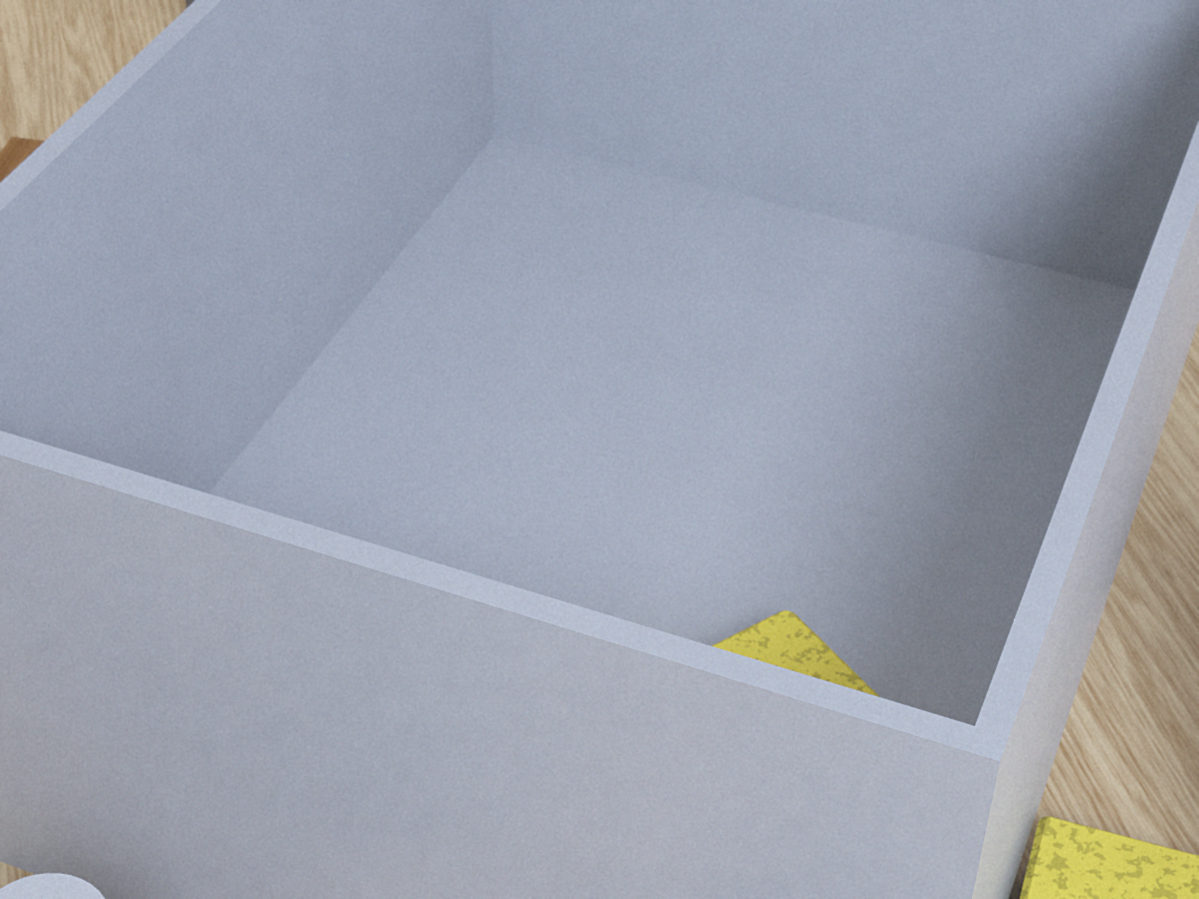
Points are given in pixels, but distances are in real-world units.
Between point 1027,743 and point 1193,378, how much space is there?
32.2 centimetres

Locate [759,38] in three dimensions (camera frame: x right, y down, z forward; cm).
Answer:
(6.1, -15.5, 83.0)

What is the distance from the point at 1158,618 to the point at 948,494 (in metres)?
0.083

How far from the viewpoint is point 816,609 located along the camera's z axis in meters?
0.708

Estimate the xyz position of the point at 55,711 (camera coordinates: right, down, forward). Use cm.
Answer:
(-14.2, 6.8, 57.1)

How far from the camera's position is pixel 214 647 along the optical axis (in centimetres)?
52.6

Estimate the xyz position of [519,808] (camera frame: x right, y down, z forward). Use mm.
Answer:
(-19, 85, 519)

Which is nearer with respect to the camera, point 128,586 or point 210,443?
point 128,586

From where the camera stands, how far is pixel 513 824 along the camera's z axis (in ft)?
1.720

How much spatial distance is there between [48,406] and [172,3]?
40.6 centimetres

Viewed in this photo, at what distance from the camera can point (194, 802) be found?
0.573 metres

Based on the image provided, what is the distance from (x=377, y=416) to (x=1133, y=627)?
0.883 feet

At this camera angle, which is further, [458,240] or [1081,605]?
[458,240]

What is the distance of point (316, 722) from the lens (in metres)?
0.529

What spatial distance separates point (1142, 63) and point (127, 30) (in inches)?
17.69

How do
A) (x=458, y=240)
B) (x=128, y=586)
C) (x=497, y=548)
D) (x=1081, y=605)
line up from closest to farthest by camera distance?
(x=128, y=586)
(x=1081, y=605)
(x=497, y=548)
(x=458, y=240)

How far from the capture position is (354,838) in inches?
21.83

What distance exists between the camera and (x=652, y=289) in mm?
833

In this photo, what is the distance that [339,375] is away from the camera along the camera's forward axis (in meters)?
0.793

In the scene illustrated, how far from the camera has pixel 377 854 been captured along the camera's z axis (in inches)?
21.85

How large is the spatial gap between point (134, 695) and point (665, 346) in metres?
0.308

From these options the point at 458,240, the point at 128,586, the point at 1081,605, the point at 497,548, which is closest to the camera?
the point at 128,586
